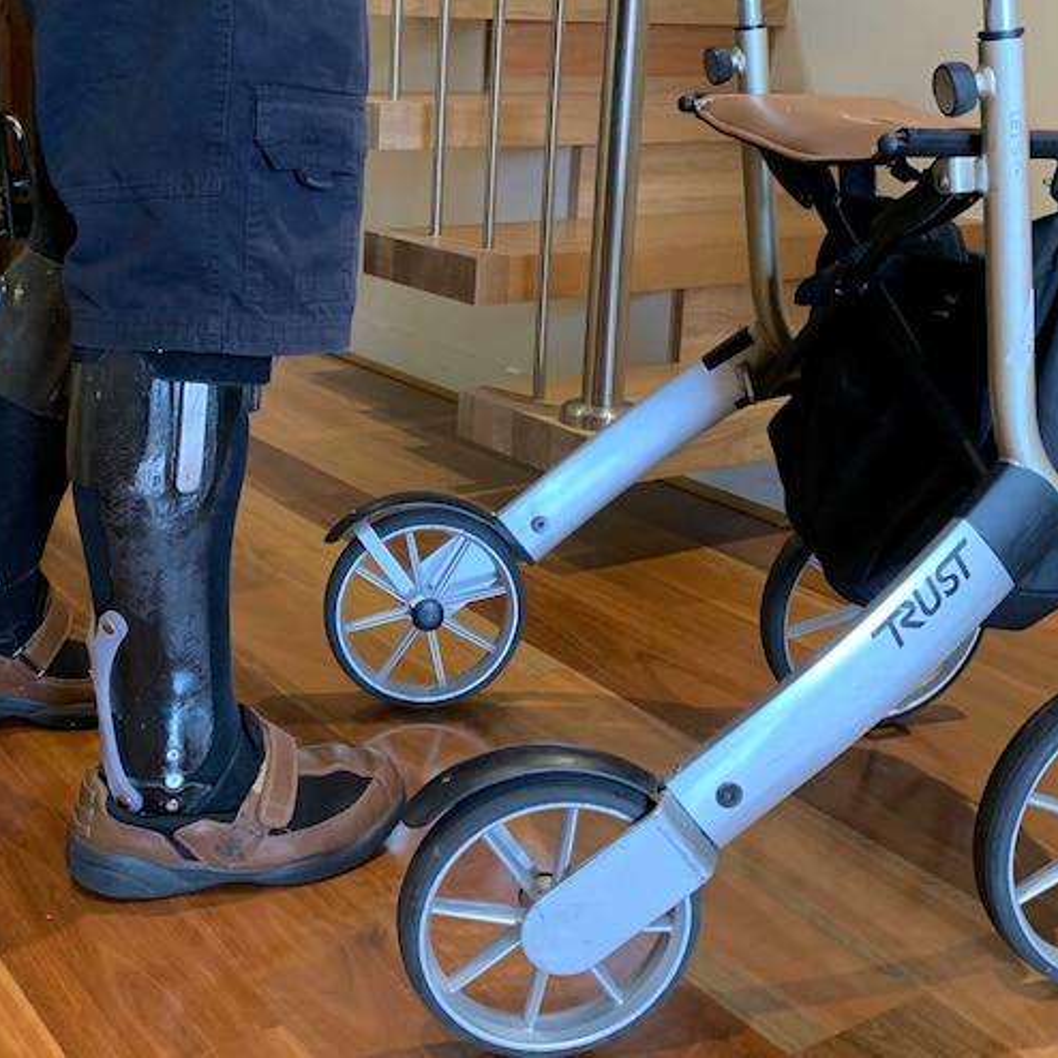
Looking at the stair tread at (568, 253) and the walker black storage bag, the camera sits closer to the walker black storage bag.
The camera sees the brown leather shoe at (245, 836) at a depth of 205 cm.
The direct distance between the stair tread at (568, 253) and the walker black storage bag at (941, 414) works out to 99 cm.
